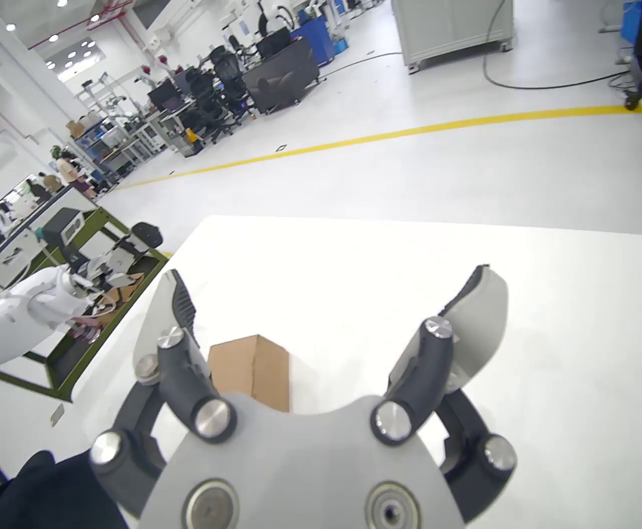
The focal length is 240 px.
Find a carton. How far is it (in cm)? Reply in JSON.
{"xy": [251, 368], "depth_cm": 28.6}
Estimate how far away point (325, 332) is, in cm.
35.7
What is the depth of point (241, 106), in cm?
365.2
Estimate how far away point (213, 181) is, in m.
2.754
